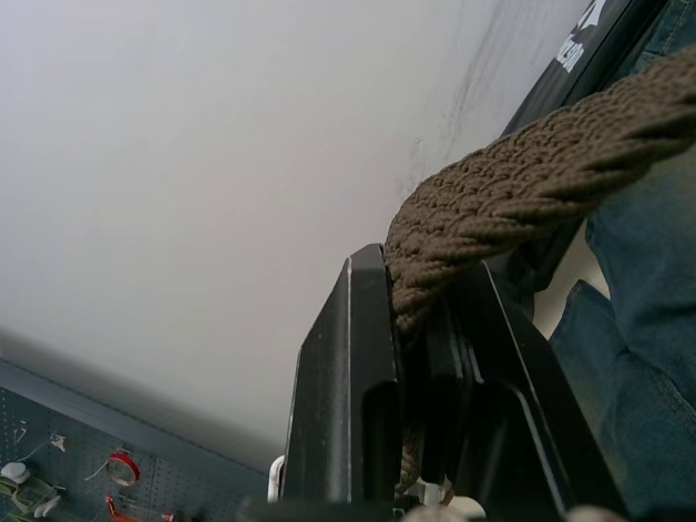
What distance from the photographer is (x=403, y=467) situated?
0.227 ft

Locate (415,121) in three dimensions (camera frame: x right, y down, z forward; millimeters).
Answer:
(105, -219, 678)

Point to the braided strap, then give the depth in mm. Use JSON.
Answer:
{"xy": [514, 186], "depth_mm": 64}

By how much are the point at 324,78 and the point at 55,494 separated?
122.6cm

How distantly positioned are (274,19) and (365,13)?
5.50 inches

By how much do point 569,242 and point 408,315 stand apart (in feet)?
1.81

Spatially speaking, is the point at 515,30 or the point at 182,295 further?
the point at 182,295

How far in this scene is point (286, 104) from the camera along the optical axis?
699 millimetres

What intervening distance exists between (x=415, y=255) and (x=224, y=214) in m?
0.76

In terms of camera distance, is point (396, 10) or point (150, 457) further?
point (150, 457)

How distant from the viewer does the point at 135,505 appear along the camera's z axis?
41.11 inches

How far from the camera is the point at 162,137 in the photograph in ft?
2.48

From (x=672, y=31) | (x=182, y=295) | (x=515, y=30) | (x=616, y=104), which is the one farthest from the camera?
(x=182, y=295)

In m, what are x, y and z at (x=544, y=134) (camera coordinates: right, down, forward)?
(0.031, -0.020, 0.068)

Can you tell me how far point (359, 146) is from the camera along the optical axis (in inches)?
27.82

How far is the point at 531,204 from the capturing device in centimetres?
6.1

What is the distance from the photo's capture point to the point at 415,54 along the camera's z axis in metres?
0.64

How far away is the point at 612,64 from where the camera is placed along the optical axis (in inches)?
17.62
